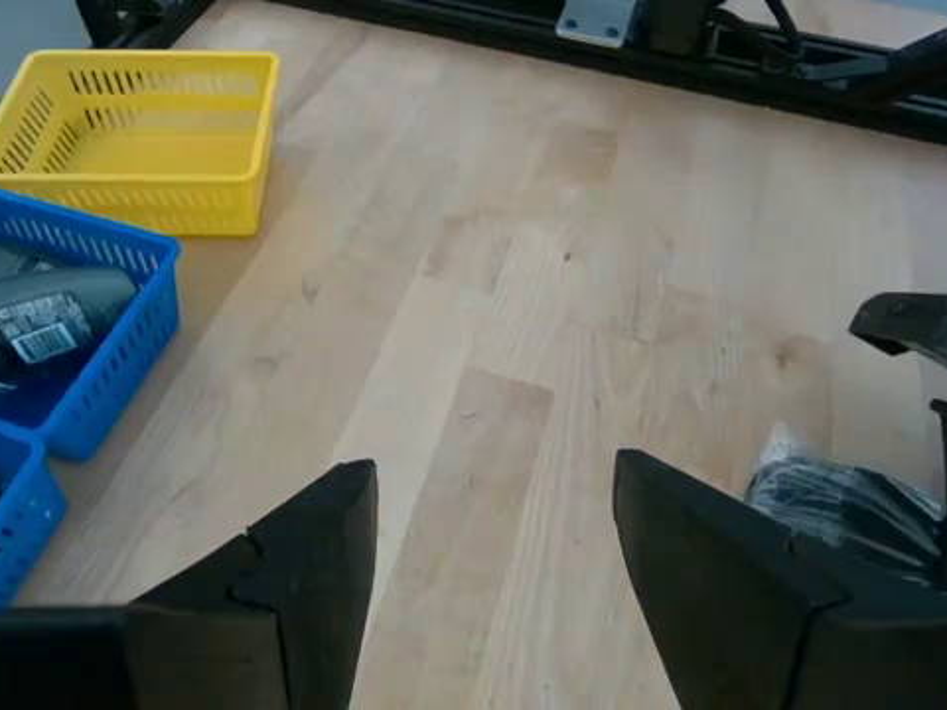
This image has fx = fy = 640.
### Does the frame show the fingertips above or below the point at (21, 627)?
In the frame, the fingertips are above the point at (21, 627).

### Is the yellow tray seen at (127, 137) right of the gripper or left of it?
Left, I think.

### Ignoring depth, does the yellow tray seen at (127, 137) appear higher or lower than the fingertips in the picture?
In the picture, the yellow tray seen at (127, 137) appears higher than the fingertips.

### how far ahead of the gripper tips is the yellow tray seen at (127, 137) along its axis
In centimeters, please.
Around 34.9 centimeters to go.

